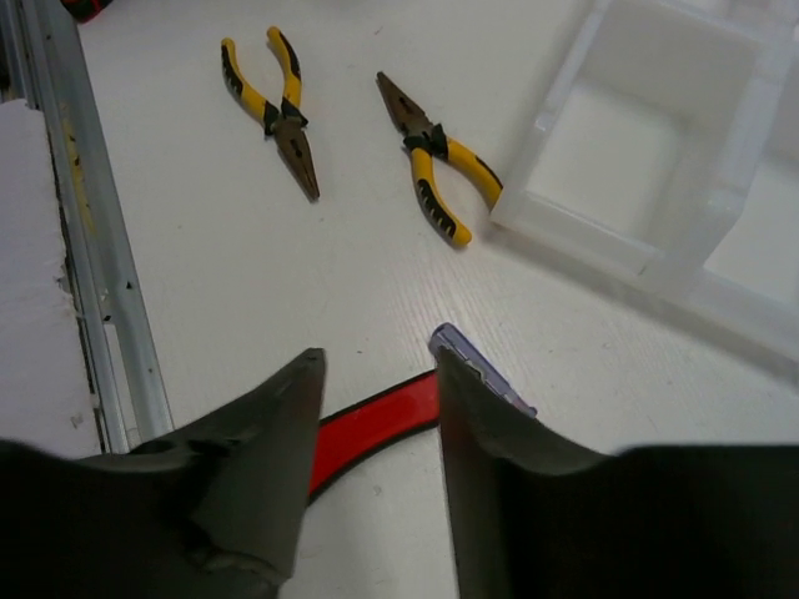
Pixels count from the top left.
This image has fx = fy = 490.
- How far does the hand have to reach forward to get level with the metal rail seen at (89, 226)? A rough figure will do. Don't use digits.
- seven inches
- Is the target, the metal rail seen at (89, 226), left or right of where the fingers are?
- left
- Tell me whether the jaws would still fall short of the red utility knife seen at (375, 431) once pushed 4.2 inches along their axis.
- no
- Along the line the hand is pointing, how far ahead of the fingertips does the white four-compartment tray seen at (586, 243) lie? A rough figure will do. Don't use digits.
- six inches
- The white four-compartment tray seen at (586, 243) on the left side of the tool?
- no
